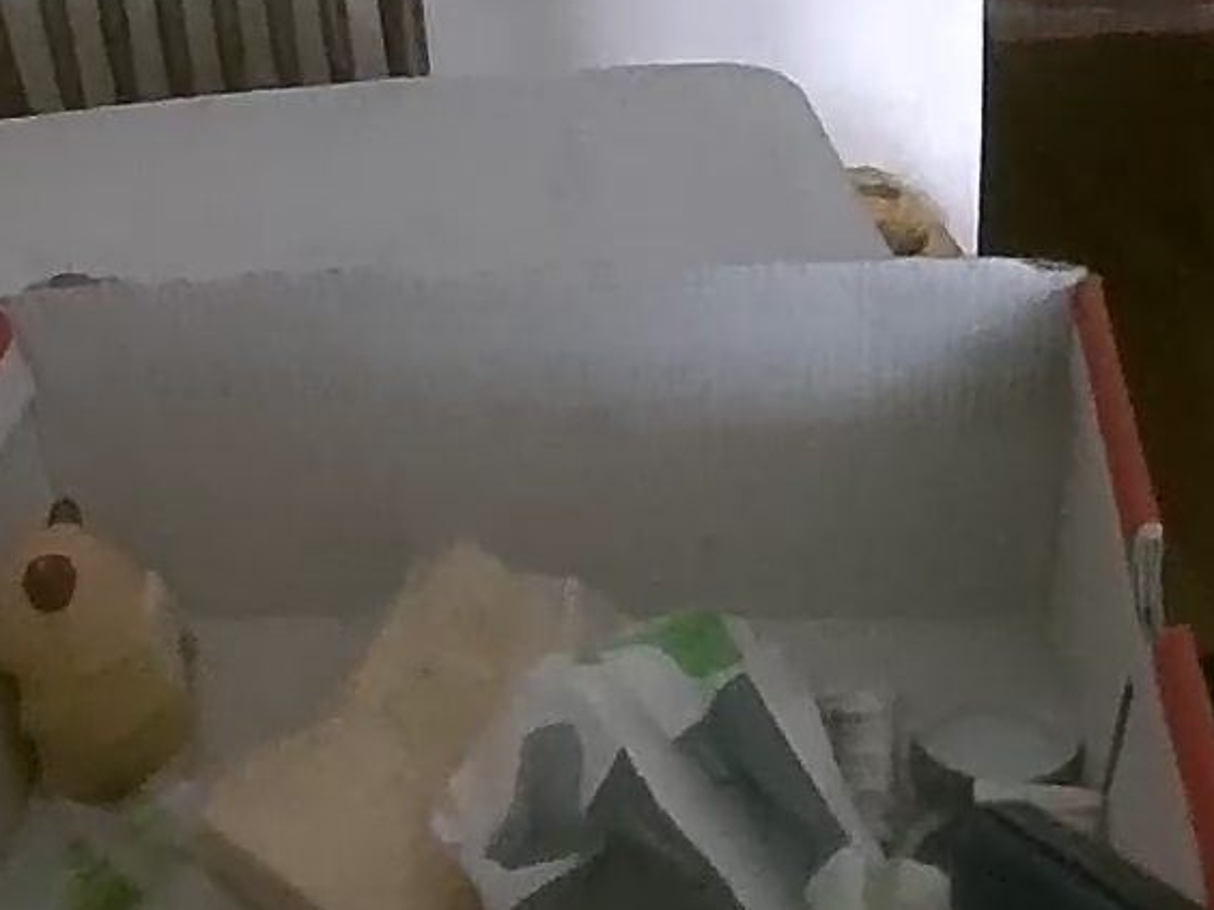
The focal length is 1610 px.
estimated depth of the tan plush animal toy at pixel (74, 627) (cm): 36.5
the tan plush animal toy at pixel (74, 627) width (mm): 44
